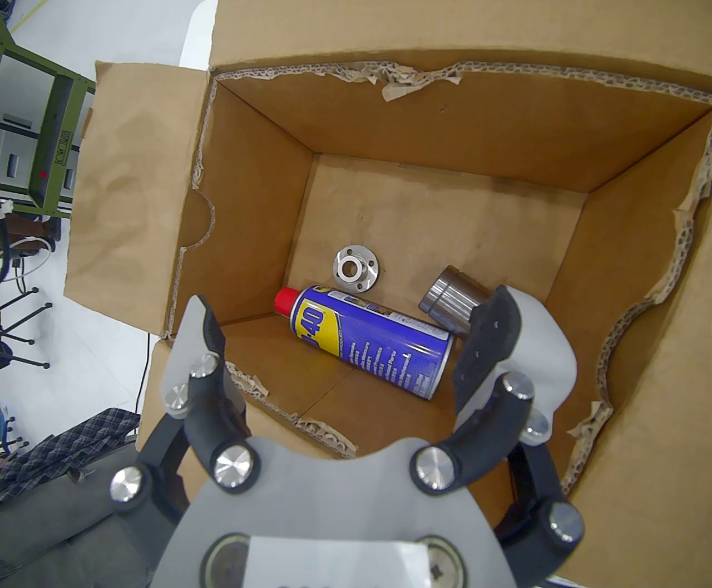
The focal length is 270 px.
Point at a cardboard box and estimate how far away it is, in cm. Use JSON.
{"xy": [549, 176], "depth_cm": 20.6}
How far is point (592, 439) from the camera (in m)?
0.11
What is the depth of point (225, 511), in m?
0.05
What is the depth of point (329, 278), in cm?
33.2
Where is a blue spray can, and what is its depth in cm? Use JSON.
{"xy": [396, 348], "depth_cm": 23.7}
